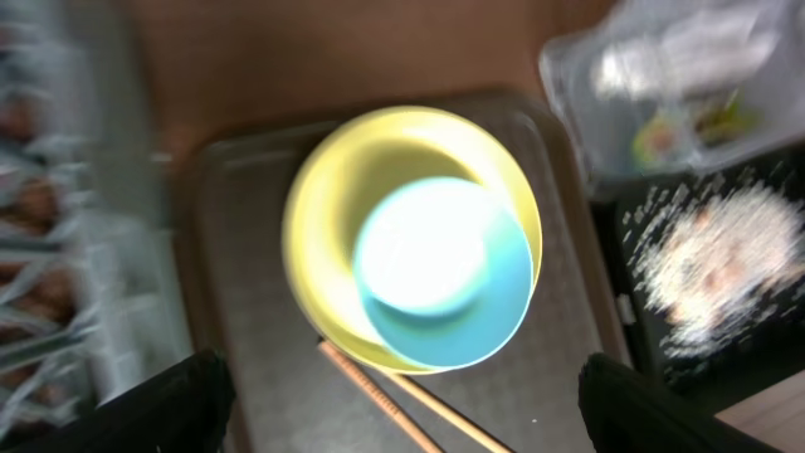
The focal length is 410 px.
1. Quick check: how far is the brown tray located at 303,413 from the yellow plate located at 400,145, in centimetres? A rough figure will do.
20 cm.
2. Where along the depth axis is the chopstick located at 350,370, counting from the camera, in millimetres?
283 mm.
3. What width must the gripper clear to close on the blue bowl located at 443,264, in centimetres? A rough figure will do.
12 cm.
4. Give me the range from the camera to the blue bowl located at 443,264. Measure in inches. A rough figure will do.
12 in.
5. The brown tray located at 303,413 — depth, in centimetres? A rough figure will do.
27 cm.
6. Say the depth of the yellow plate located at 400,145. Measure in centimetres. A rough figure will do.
30 cm.
